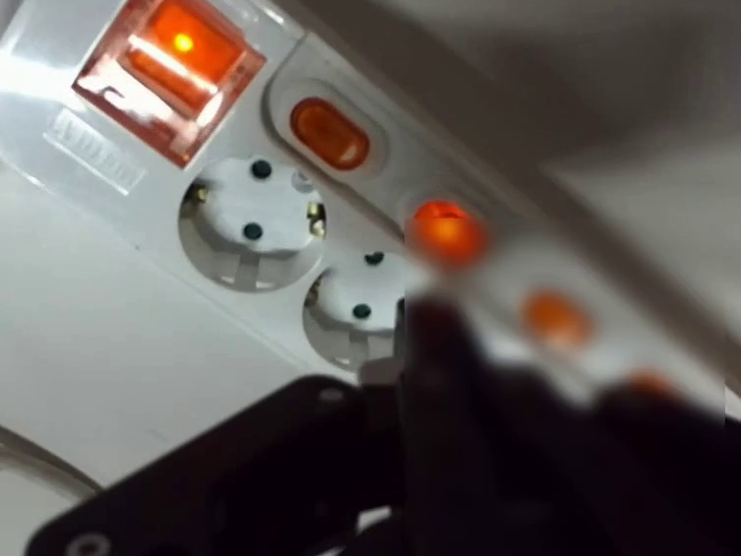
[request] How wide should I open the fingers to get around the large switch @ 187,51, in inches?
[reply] Just about 1.3 in.
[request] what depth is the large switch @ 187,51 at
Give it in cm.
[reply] Close to 17.0 cm.
